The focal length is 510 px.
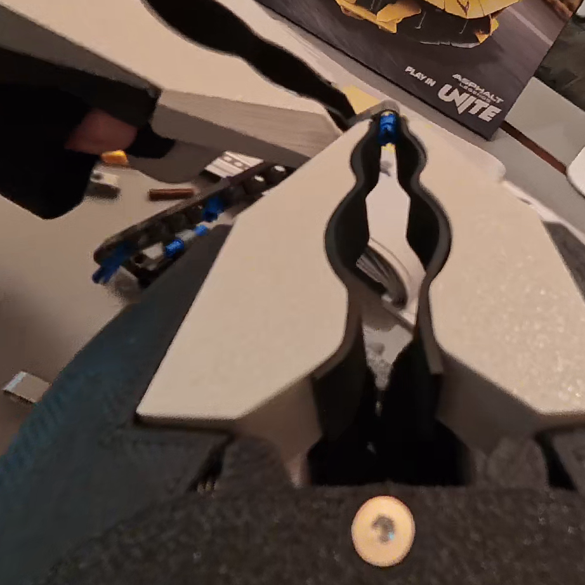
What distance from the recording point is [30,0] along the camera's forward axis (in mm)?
117

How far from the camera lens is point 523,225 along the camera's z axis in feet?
0.288

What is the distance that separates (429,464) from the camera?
228 mm

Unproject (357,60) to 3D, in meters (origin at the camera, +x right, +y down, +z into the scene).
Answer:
(0.062, -0.223, 0.450)

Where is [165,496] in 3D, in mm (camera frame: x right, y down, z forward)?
(-12, 21, 66)

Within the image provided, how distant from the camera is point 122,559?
59mm

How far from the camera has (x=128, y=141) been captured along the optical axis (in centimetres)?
14.2

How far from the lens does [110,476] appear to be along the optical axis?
69mm

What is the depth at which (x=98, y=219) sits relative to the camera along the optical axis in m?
0.281

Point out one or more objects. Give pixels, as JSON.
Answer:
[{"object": "small blue pin", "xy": [385, 127]}]

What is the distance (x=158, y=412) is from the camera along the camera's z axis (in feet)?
0.241
